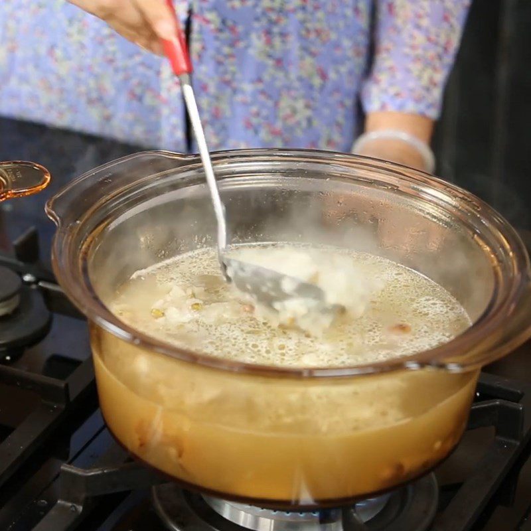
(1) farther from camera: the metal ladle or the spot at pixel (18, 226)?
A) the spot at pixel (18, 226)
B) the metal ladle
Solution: A
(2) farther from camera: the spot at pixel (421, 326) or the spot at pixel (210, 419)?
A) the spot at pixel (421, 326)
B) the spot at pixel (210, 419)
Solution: A
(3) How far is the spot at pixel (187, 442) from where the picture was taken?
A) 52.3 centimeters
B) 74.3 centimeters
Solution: B
